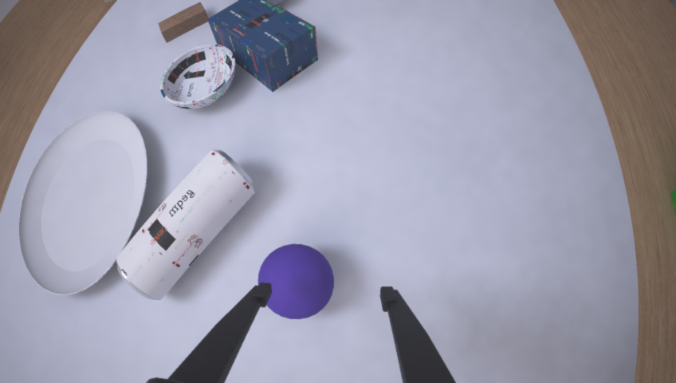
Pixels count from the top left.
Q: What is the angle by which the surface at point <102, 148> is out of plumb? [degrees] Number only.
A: 90
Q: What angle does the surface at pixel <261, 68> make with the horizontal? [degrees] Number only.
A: 90
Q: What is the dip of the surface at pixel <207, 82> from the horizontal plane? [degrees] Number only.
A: 0
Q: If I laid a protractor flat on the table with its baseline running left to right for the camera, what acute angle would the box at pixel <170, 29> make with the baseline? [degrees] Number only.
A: 32
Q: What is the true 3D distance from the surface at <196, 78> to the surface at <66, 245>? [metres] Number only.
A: 0.248
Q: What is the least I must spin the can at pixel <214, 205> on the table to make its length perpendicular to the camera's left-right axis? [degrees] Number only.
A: 39
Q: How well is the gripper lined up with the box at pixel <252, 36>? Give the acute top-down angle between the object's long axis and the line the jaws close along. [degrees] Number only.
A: 43
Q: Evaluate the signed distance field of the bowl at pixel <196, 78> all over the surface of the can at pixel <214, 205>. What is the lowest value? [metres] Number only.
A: 0.068
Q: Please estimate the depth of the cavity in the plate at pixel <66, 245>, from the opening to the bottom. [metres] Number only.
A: 0.020
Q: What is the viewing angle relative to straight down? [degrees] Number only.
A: 22
